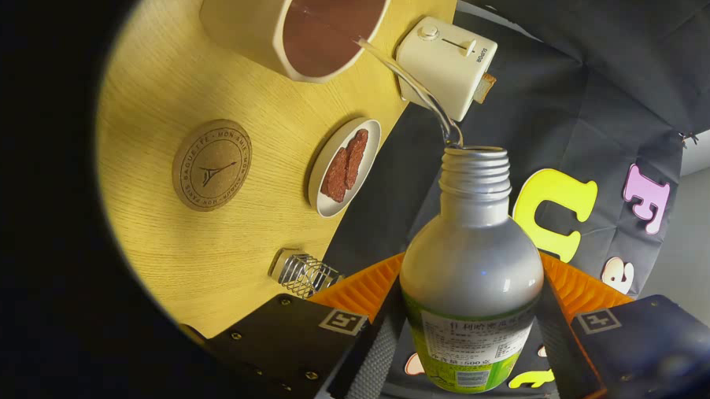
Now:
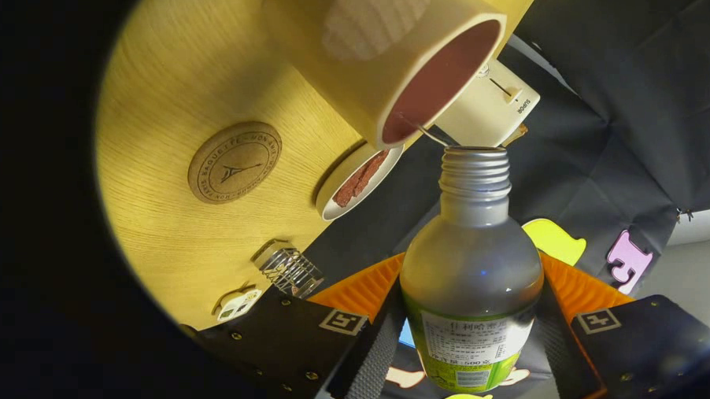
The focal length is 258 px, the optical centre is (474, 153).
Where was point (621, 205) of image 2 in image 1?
[620, 139]
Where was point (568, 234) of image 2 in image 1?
[576, 179]
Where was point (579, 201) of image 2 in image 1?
[577, 143]
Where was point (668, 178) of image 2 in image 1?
[660, 104]
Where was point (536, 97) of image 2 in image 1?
[493, 45]
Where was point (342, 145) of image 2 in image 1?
[314, 135]
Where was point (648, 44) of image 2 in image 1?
out of view
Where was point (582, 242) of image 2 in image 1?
[592, 185]
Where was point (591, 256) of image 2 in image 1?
[606, 198]
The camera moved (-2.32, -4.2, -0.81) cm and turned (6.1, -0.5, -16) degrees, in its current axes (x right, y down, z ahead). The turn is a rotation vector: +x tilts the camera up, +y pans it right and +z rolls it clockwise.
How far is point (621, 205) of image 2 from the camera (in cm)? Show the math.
Same point in image 1: (620, 139)
Lens distortion: too large to triangulate
Depth ≈ 96.4 cm
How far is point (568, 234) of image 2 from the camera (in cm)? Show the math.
Same point in image 1: (576, 179)
Lens distortion: too large to triangulate
Depth ≈ 84.4 cm
